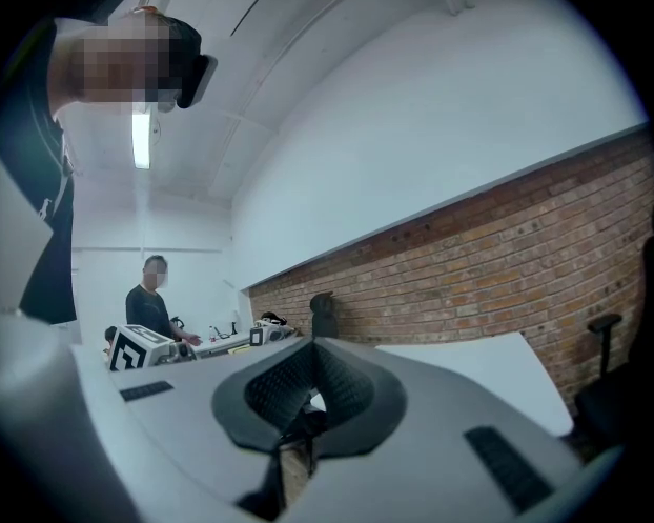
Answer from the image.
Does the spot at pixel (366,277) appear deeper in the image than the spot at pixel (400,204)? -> Yes.
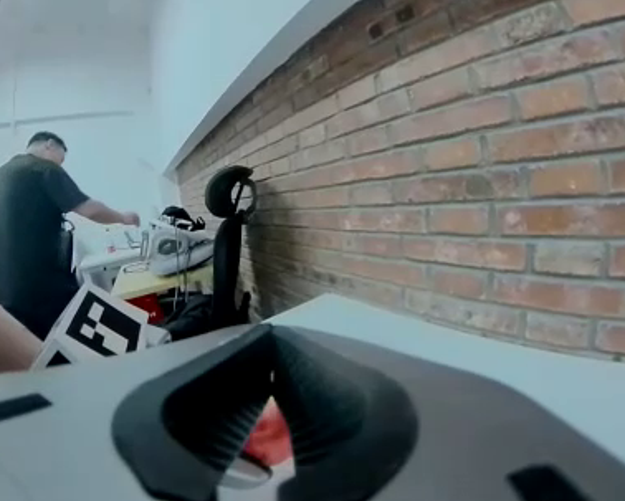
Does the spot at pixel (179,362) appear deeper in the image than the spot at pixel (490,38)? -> No.
